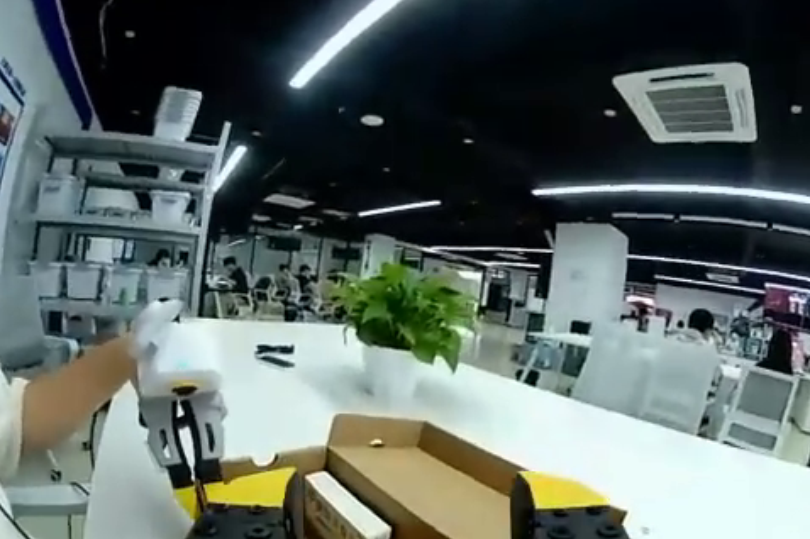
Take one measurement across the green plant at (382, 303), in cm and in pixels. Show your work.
True size ≈ 32.4 cm
Endpoints: (334, 288), (459, 328)
Size in pixels = √((459 − 334)² + (328 − 288)²) = 131 px
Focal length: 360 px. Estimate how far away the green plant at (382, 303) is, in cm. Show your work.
Distance = focal length × true size / size in pixels = 360 × 32.4 / 131 = 89.0 cm
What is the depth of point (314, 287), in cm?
540.3
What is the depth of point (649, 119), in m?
1.85
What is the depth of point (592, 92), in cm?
211.1
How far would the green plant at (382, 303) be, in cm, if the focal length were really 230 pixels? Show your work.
Distance = focal length × true size / size in pixels = 230 × 32.4 / 131 = 56.9 cm
